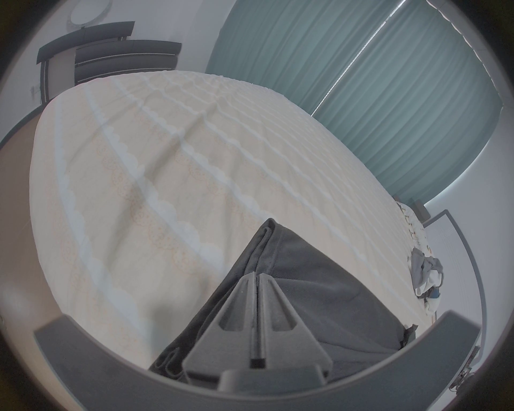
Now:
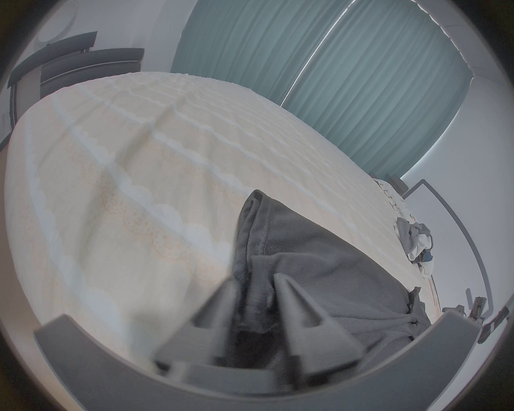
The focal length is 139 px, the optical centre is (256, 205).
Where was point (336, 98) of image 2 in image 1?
[369, 113]
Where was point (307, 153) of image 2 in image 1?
[331, 173]
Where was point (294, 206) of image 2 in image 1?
[306, 233]
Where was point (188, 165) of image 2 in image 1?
[212, 183]
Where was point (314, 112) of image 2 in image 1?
[345, 125]
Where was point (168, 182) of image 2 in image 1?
[191, 200]
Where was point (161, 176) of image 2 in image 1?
[186, 193]
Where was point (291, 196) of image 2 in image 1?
[305, 222]
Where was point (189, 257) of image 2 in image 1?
[202, 273]
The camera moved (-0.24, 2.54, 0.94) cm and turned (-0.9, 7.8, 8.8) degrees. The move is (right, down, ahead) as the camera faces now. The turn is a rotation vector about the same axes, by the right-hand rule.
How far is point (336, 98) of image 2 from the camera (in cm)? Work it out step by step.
Match in image 1: (369, 113)
Lens distortion: too large to triangulate
Estimated depth ≈ 106.5 cm
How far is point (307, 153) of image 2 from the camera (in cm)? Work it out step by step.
Match in image 1: (331, 173)
Lens distortion: too large to triangulate
Estimated depth ≈ 36.4 cm
